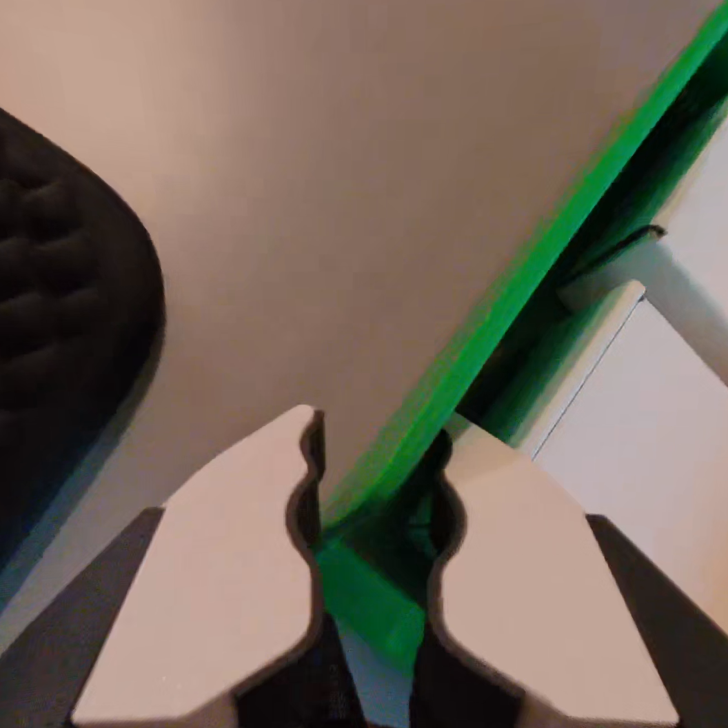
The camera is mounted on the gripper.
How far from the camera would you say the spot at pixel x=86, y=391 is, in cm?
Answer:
16.0 cm
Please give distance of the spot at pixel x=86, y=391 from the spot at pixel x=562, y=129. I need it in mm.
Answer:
240 mm
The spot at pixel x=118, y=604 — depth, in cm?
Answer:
7.4 cm
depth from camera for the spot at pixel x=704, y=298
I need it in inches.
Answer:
7.8 in
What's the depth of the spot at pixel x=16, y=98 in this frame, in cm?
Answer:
19.6 cm
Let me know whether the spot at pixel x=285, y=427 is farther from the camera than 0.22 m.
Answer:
No
